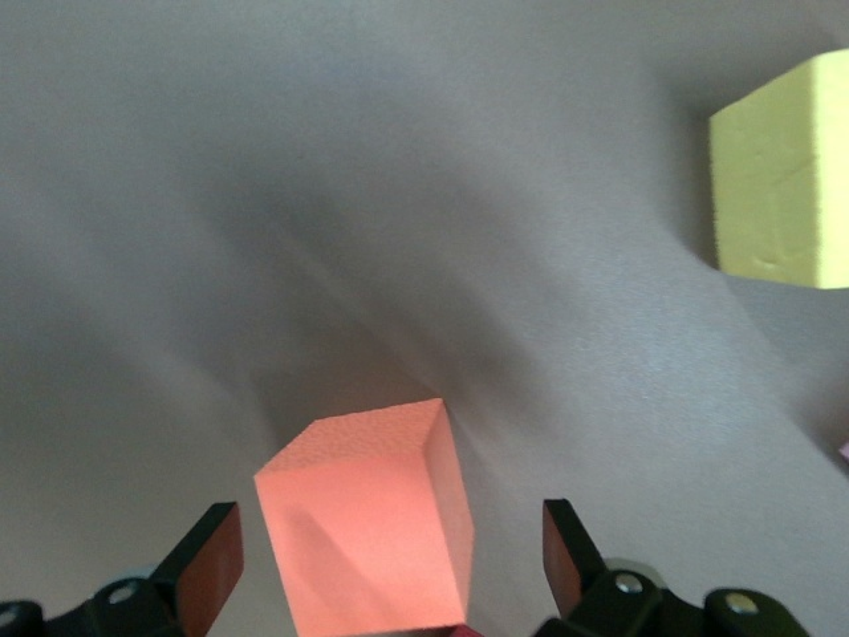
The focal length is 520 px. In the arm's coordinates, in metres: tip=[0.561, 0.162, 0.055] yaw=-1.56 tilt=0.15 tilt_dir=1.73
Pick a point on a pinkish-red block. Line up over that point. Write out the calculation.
Pinkish-red block: at (364, 503)
Going straight down, the gripper lands at: (393, 507)
Gap right in the image ≈ -0.009 m
Gap up in the image ≈ 0.003 m
Image right, in the arm's axes = (cos(yaw), sin(yaw)) = (cos(-1.56), sin(-1.56)) = (0.011, -1.000)
Image up, in the arm's axes = (-sin(yaw), cos(yaw)) = (1.000, 0.011)
Move = gap right × image right + gap up × image up = -0.009 × (0.011, -1.000) + 0.003 × (1.000, 0.011) = (0.003, 0.009) m
New position = tip + move = (0.561, 0.162) + (0.003, 0.009) = (0.564, 0.171) m
Distance to move = √(0.003² + 0.009²) = 0.009 m
Already lined up (within 0.02 m)? 0.009 < 0.02, so yes
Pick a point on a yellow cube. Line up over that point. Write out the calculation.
Yellow cube: at (779, 142)
Going straight down, the gripper lands at: (393, 507)
Gap right in the image ≈ 0.112 m
Gap up in the image ≈ 0.110 m
Image right, in the arm's axes = (cos(yaw), sin(yaw)) = (cos(-1.56), sin(-1.56)) = (0.011, -1.000)
Image up, in the arm's axes = (-sin(yaw), cos(yaw)) = (1.000, 0.011)
Move = gap right × image right + gap up × image up = 0.112 × (0.011, -1.000) + 0.110 × (1.000, 0.011) = (0.111, -0.111) m
New position = tip + move = (0.561, 0.162) + (0.111, -0.111) = (0.672, 0.051) m
Distance to move = √(0.111² + (-0.111)²) = 0.157 m
Already lined up (within 0.02 m)? 0.157 ≥ 0.02, so no
